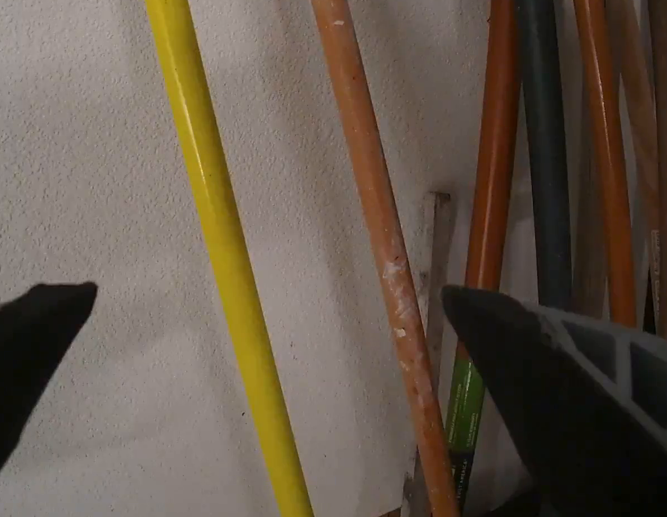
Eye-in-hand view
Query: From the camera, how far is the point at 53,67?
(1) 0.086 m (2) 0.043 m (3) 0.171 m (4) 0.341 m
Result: (4)
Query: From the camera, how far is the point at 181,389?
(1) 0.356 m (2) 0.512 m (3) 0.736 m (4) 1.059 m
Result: (2)
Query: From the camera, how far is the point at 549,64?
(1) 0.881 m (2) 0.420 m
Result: (2)
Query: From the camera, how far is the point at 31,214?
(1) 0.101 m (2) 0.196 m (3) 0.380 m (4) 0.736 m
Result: (3)
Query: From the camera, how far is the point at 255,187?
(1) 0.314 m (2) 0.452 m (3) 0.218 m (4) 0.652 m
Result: (2)
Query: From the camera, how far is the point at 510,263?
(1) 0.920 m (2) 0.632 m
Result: (2)
